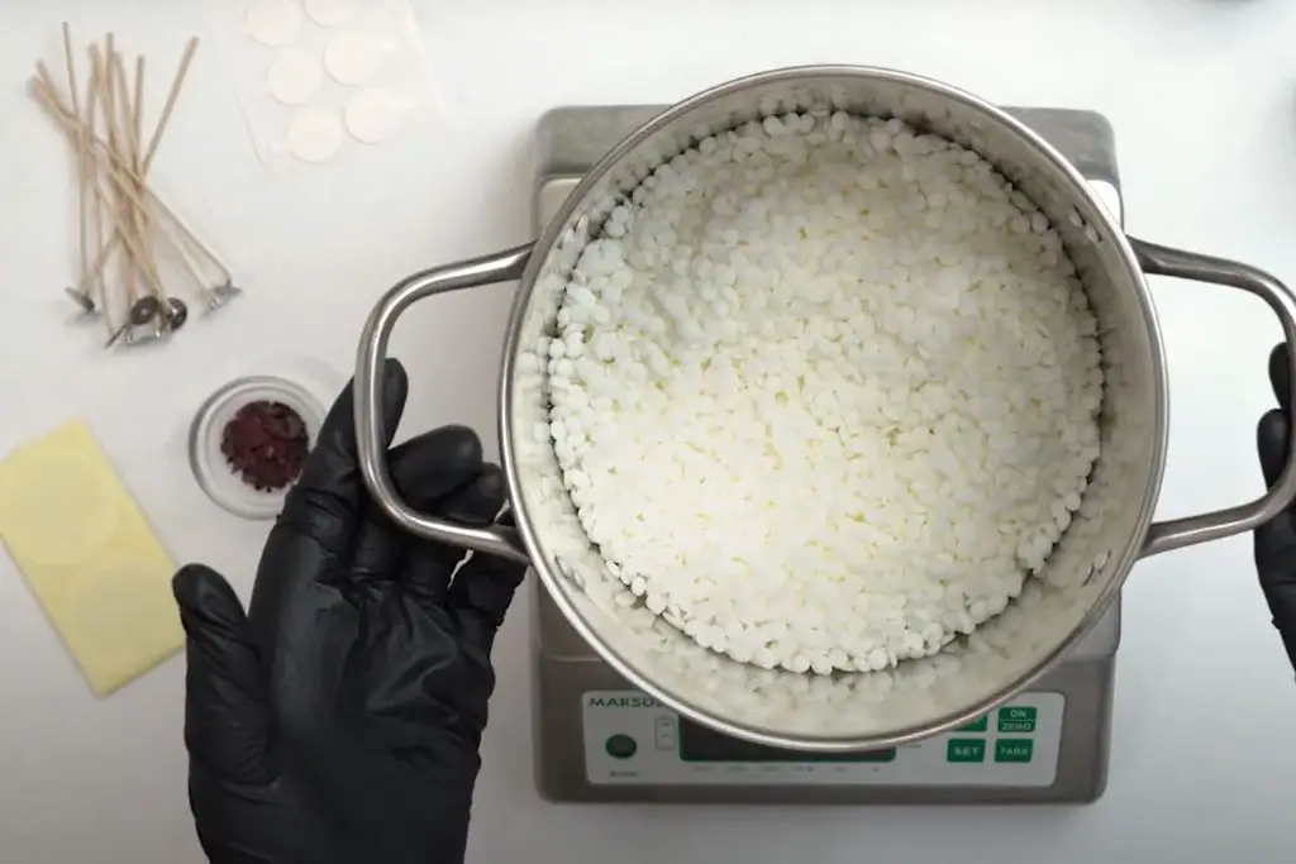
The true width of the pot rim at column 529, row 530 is 22.4 centimeters.
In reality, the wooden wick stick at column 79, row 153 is 0.3 centimeters wide.
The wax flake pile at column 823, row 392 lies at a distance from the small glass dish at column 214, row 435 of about 25.8 centimeters.
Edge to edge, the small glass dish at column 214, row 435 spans 5.8 centimeters.
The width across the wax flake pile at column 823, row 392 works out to 20.8 centimeters.
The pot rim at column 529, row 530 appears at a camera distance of 63.2 centimeters.
